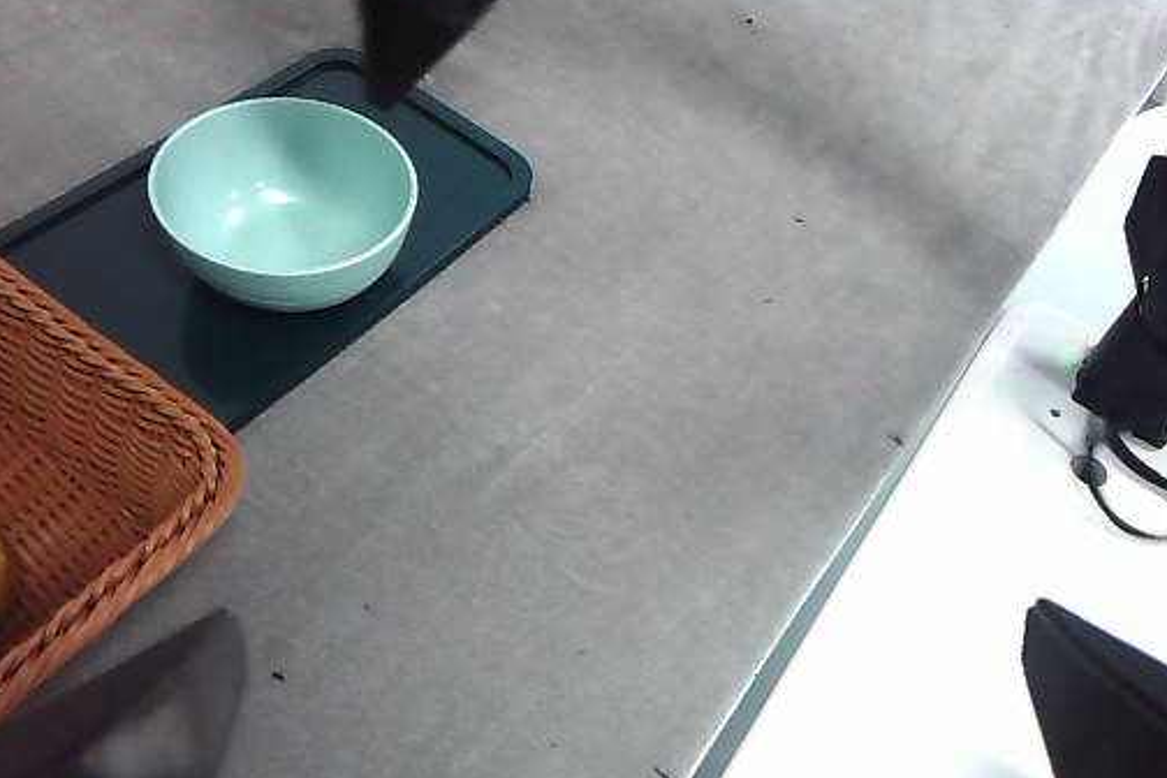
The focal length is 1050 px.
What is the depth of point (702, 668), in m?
0.459
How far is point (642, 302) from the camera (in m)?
0.583
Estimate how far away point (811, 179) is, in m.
0.676
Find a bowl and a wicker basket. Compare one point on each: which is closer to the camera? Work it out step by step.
Bowl: at (283, 195), depth ≈ 56.3 cm
Wicker basket: at (103, 473), depth ≈ 44.2 cm
Comparison: 44.2 < 56.3
Answer: wicker basket
